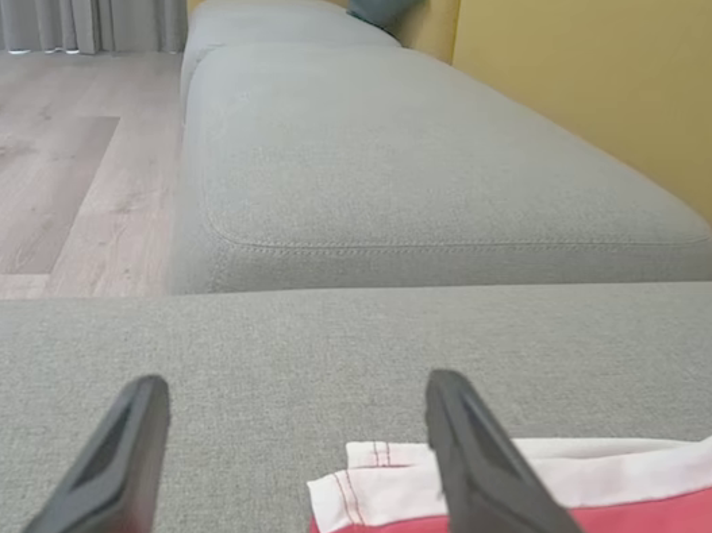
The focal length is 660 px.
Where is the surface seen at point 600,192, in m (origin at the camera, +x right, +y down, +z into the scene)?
(0.251, -0.075, 0.718)

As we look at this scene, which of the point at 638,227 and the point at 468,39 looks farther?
the point at 468,39

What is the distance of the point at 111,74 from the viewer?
2.949 meters

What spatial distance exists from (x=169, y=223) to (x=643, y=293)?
1.175 m

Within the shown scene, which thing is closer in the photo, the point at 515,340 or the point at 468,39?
the point at 515,340

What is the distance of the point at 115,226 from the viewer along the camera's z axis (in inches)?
56.21

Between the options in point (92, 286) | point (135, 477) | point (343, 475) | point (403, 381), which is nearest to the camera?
point (135, 477)

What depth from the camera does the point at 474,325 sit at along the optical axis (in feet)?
1.316

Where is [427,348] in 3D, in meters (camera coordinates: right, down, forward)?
(0.039, 0.046, 0.370)

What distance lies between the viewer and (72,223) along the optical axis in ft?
4.667

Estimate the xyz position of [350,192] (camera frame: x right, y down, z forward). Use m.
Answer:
(-0.007, -0.072, 0.664)

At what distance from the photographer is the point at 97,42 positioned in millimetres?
3423

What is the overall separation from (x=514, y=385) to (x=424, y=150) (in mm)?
463

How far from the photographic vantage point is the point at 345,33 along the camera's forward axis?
170.0 cm

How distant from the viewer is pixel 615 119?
3.197 ft

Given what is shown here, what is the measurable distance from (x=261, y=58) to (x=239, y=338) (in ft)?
3.302

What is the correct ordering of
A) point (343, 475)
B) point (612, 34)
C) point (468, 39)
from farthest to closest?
point (468, 39) → point (612, 34) → point (343, 475)

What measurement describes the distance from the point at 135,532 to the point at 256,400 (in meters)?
0.242

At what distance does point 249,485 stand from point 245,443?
0.027 metres

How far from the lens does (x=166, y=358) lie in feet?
1.142

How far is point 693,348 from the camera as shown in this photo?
15.28 inches

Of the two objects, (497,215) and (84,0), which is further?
(84,0)

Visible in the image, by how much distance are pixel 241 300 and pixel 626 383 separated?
0.235 meters
